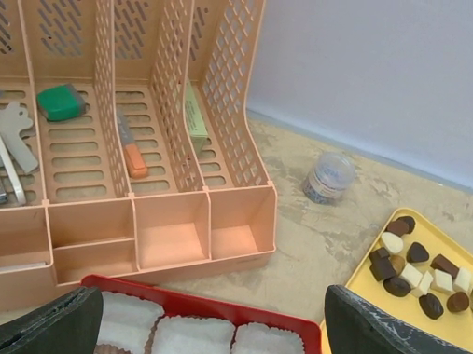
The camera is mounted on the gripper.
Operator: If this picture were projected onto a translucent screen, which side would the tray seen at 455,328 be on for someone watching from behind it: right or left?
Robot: left
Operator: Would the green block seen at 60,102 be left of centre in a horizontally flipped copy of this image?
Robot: no
